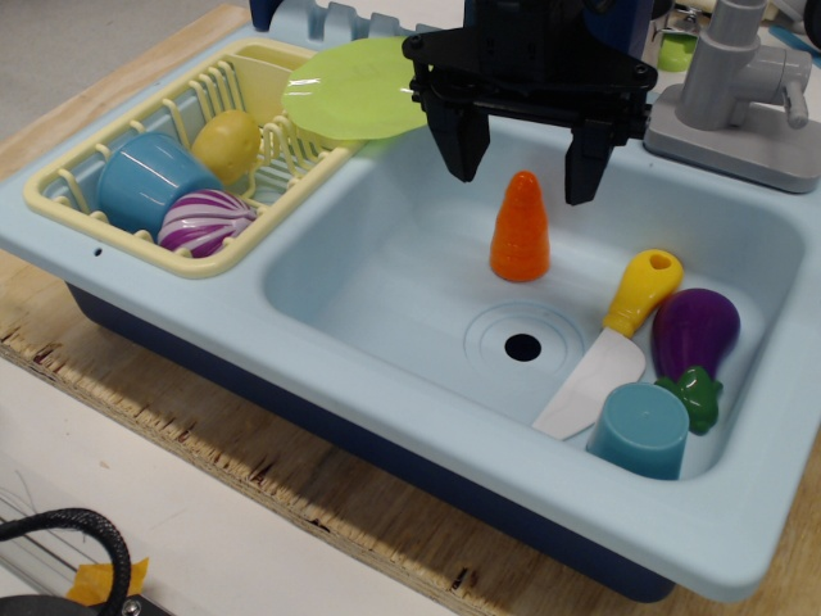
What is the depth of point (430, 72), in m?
0.32
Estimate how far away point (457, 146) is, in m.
0.34
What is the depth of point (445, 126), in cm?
33.0
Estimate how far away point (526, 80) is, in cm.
29.3
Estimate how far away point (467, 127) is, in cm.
34.1
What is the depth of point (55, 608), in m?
0.26
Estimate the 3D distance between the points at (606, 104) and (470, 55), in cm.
5.7
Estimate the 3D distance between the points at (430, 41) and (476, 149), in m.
0.06
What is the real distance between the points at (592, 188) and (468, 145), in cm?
5.9
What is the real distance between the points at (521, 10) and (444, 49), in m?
0.05
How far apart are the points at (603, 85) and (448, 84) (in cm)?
6.7
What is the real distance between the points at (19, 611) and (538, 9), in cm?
26.9
